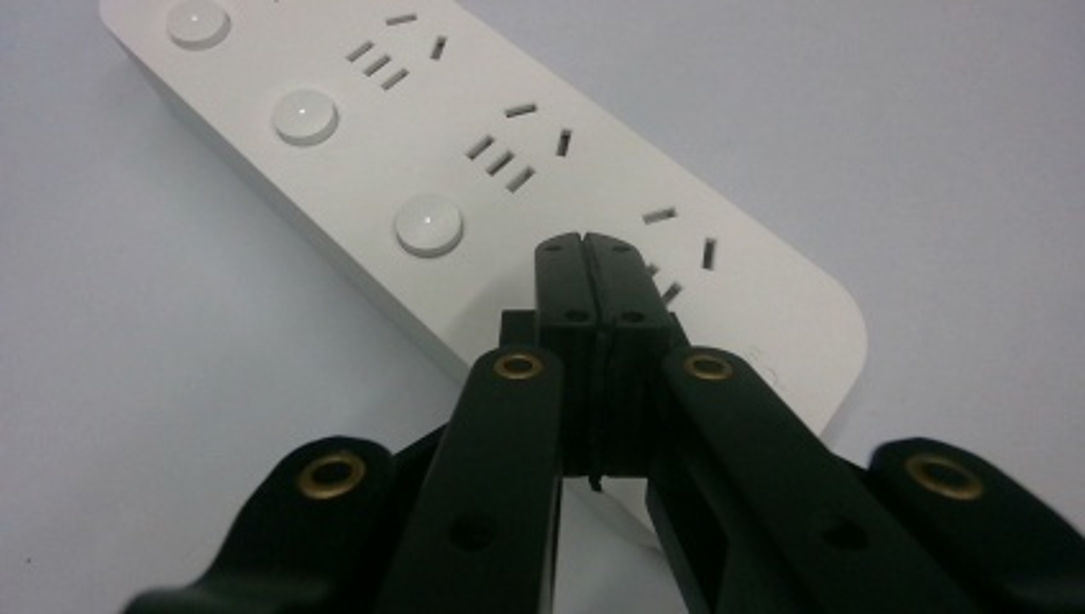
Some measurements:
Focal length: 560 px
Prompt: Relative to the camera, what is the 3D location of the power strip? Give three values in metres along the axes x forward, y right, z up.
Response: 0.130, -0.026, 0.036

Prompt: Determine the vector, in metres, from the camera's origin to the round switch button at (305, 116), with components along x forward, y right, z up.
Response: 0.130, -0.056, 0.045

